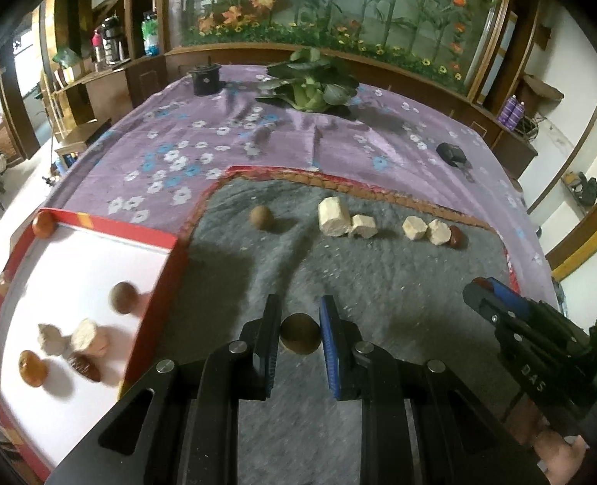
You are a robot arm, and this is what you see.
Input: Find the distance between pixel x=443, y=308 and the camera. [centimeters] Answer in a sentence.
Output: The camera is separated from pixel x=443, y=308 by 19.2 cm.
Input: Let me know the depth of pixel x=310, y=210. [centimeters] Answer in a sentence.
Output: The distance from the camera to pixel x=310, y=210 comes out to 22.9 cm.
Input: Verify: pixel x=420, y=187 has smaller depth from the camera than pixel x=264, y=206. Reply YES or NO.
Output: NO.
Input: How far does pixel x=336, y=370 lie from the point of view of this shot (centimeters)? Answer in a sentence.
Output: The depth of pixel x=336, y=370 is 7.1 cm.
Input: Give me the direct distance from pixel x=310, y=210 to pixel x=336, y=370. [centimeters] Answer in a sentence.
Output: Measured point to point, pixel x=310, y=210 and pixel x=336, y=370 are 17.5 cm apart.
Input: Give the depth of pixel x=338, y=192 relative to the camera. [centimeters] Answer in a sentence.
Output: From the viewpoint of this photo, pixel x=338, y=192 is 25.0 cm away.
Input: What is the direct line distance between pixel x=338, y=244 and pixel x=264, y=206 (centimeters)? Answer in a sentence.
Output: In the real scene, pixel x=338, y=244 and pixel x=264, y=206 are separated by 7.5 cm, point to point.
